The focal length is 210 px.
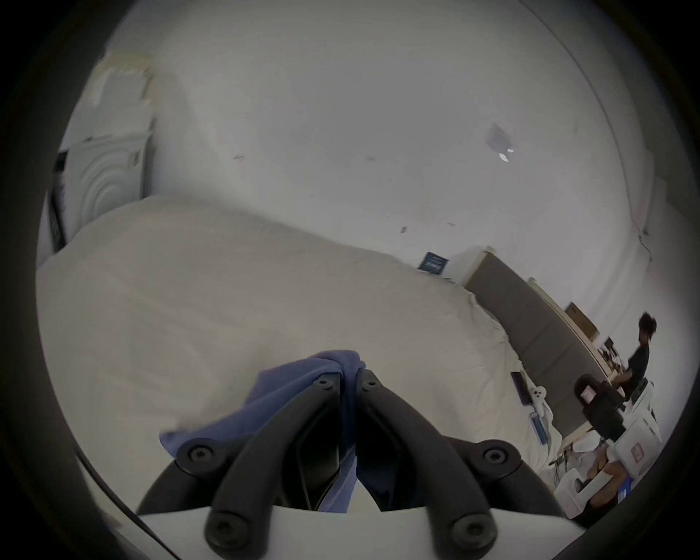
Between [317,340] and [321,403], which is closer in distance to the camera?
[321,403]

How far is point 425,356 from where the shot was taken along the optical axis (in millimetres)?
574

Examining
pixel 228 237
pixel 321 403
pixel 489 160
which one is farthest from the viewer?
pixel 489 160

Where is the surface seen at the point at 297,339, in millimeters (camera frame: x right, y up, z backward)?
(-122, -136, -456)

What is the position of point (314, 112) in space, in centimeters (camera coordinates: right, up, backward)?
(-17.1, 79.6, -75.7)

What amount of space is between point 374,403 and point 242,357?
0.379m

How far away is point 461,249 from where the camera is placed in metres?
1.219

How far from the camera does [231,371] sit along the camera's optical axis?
1.072 feet

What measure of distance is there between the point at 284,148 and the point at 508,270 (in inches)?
53.28

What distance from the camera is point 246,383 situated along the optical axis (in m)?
0.323

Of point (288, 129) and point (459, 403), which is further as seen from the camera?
point (288, 129)

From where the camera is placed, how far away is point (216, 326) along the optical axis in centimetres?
38.5

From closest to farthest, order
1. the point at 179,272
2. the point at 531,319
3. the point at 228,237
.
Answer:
1. the point at 179,272
2. the point at 228,237
3. the point at 531,319

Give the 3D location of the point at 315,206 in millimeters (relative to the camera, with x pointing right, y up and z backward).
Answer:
(-181, 384, -1016)

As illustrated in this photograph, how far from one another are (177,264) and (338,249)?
2.245 ft

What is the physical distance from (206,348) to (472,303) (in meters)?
1.181

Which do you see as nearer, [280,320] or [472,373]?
[280,320]

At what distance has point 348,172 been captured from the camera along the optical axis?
0.937 meters

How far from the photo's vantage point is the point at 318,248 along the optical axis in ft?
2.908

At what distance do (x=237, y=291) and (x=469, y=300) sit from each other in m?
1.130

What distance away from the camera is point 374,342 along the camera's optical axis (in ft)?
1.791

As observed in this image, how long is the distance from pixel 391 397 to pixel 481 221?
1.392 meters

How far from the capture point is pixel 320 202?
100.7 cm
